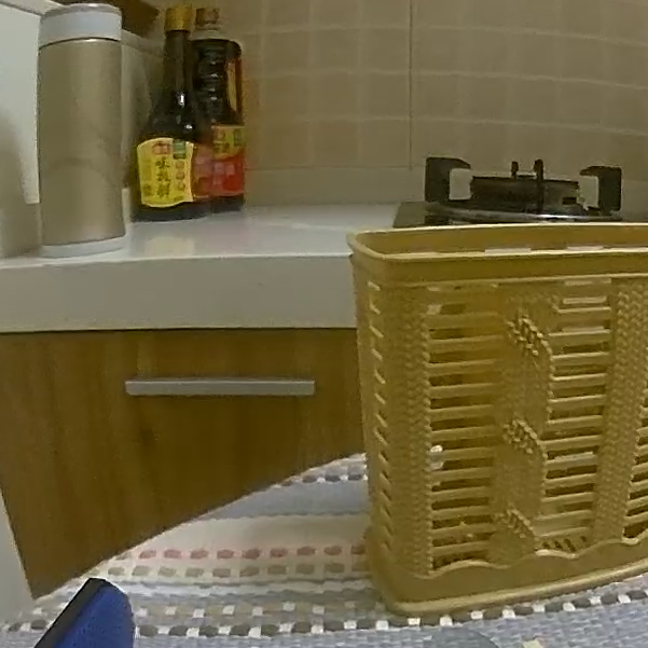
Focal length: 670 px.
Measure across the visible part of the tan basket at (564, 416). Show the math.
Actual span ≈ 16.5 cm
Opposite edges: (567, 220), (589, 585)
Span in pixels = √((589 - 567)² + (585 - 220)²) = 366 px
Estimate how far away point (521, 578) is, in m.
0.270
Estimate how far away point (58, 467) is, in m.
0.504
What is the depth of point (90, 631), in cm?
9.3
